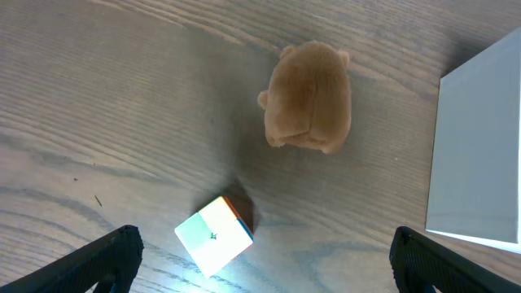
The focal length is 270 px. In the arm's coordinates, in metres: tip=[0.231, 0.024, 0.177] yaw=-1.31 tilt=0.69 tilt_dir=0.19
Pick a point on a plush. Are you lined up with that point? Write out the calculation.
Plush: at (304, 101)
Spot straight below the gripper: (250, 220)
Gap right in the image ≈ 0.043 m
Gap up in the image ≈ 0.103 m
Image right, in the arm's axes = (cos(yaw), sin(yaw)) = (cos(-1.31), sin(-1.31)) = (0.258, -0.966)
Image up, in the arm's axes = (-sin(yaw), cos(yaw)) = (0.966, 0.258)
Move = gap right × image right + gap up × image up = 0.043 × (0.258, -0.966) + 0.103 × (0.966, 0.258) = (0.111, -0.015) m
Target = tip + move = (0.231, 0.024) + (0.111, -0.015) = (0.342, 0.009) m
Distance to move = √(0.111² + (-0.015)²) = 0.112 m
Lined up (within 0.02 m)? 0.112 ≥ 0.02, so no
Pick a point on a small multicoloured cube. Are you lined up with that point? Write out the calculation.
Small multicoloured cube: at (214, 234)
Spot straight below the gripper: (250, 220)
Gap right in the image ≈ -0.032 m
Gap up in the image ≈ -0.010 m
Image right, in the arm's axes = (cos(yaw), sin(yaw)) = (cos(-1.31), sin(-1.31)) = (0.258, -0.966)
Image up, in the arm's axes = (-sin(yaw), cos(yaw)) = (0.966, 0.258)
Move = gap right × image right + gap up × image up = -0.032 × (0.258, -0.966) + (-0.010) × (0.966, 0.258) = (-0.018, 0.028) m
Target = tip + move = (0.231, 0.024) + (-0.018, 0.028) = (0.213, 0.052) m
Distance to move = √((-0.018)² + 0.028²) = 0.033 m
Lined up (within 0.02 m)? 0.033 ≥ 0.02, so no
